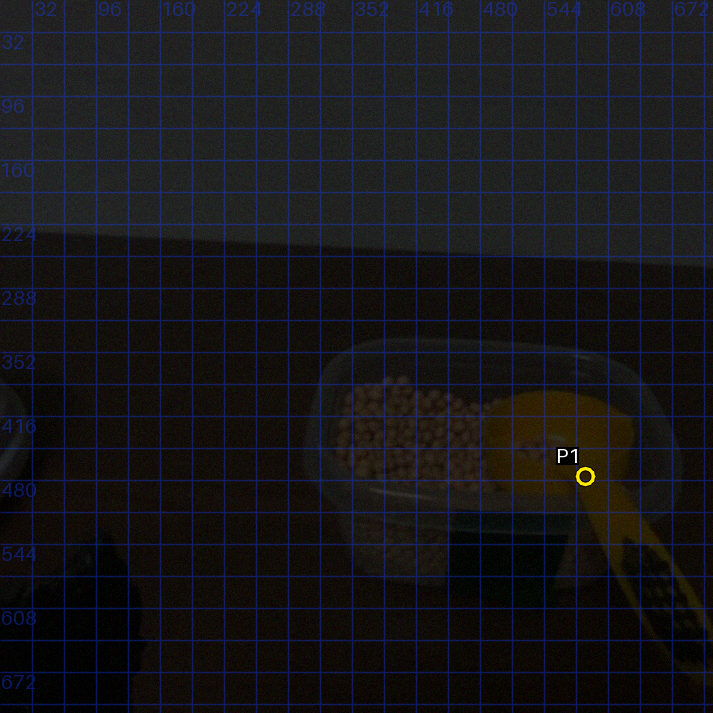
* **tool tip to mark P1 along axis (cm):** 13.4
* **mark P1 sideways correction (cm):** right 5.8
